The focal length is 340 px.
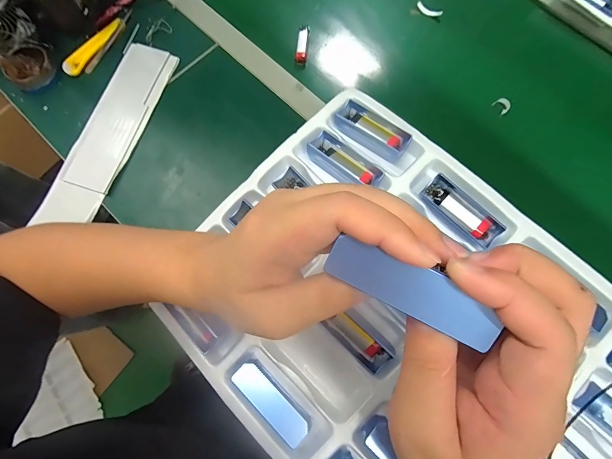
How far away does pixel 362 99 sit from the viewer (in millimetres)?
360

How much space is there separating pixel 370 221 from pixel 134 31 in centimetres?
60.5

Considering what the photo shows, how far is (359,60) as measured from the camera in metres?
1.085

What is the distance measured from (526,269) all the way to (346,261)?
7.5 cm

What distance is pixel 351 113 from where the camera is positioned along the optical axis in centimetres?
35.7

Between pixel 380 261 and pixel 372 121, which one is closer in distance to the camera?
pixel 380 261

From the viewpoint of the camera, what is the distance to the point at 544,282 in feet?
0.459

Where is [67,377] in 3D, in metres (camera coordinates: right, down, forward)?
(-0.797, 0.494, 1.109)

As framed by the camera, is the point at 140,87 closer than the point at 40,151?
Yes

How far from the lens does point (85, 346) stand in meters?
1.152

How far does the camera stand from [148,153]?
0.489m

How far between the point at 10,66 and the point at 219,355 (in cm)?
53.7

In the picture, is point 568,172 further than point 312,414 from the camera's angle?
Yes

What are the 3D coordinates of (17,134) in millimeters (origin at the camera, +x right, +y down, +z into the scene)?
(-802, -263, 929)

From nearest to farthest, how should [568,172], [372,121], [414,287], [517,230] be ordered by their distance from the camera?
[414,287] < [517,230] < [372,121] < [568,172]

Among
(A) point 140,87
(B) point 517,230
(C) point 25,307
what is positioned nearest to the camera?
(C) point 25,307

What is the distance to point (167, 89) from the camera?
51.9 cm

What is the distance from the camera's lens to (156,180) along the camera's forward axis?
1.572 feet

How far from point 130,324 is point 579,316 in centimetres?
132.2

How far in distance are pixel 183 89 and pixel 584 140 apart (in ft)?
2.360

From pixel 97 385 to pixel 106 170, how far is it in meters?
0.954

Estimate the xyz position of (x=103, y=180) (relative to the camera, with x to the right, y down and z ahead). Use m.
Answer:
(-0.290, -0.071, 0.479)

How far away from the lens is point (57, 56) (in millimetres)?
525
